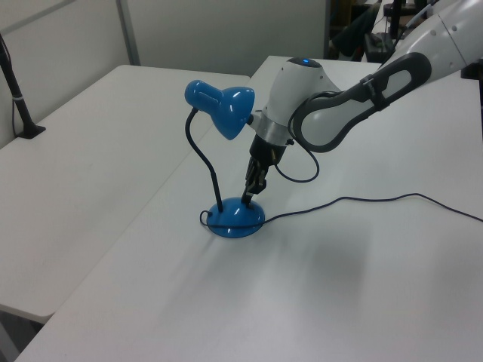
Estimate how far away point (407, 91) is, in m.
0.798
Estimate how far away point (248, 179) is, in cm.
104.9
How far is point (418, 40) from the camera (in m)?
0.795
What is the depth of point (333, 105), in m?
0.828
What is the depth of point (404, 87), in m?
0.794
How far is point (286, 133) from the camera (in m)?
0.963
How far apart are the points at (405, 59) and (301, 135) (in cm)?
22.0
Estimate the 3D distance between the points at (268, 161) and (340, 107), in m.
0.233
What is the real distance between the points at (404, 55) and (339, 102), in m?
0.131
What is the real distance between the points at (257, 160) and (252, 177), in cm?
5.6
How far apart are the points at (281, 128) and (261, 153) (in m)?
0.076
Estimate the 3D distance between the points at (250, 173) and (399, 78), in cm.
39.0
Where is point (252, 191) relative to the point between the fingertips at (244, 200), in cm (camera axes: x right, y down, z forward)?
1.7, -2.5, -5.2
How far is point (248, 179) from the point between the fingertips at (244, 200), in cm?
7.3
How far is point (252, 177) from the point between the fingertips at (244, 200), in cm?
8.0
